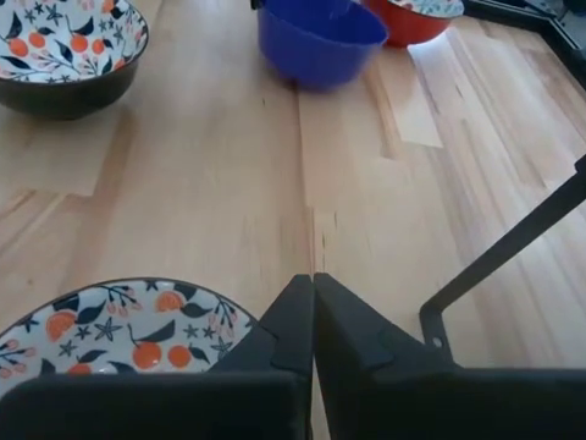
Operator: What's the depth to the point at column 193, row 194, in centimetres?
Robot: Close to 25.9 cm.
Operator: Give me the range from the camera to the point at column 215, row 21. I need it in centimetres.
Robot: The camera is 39.8 cm from the point at column 215, row 21.
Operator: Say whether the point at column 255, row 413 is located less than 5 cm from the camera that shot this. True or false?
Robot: true
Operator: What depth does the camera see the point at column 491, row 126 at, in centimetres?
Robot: It's 40.6 cm away.
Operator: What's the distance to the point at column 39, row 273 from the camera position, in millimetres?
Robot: Its depth is about 202 mm.
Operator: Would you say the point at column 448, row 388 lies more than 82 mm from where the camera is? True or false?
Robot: false
